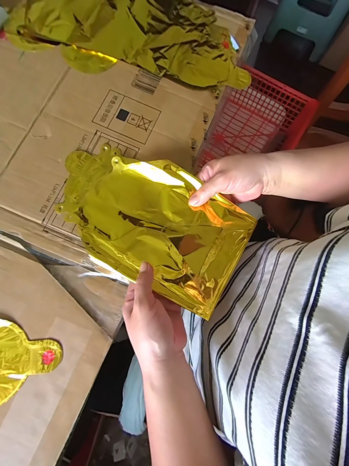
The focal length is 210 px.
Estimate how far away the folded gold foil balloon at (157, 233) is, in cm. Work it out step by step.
Opposite edges: (65, 160), (243, 251)
Real size ≈ 27.8 cm
Apparent size = √((243 - 65)² + (251 - 160)²) = 200 px
Depth = focal length · real size / apparent size = 210 · 27.8 / 200 = 29.2 cm
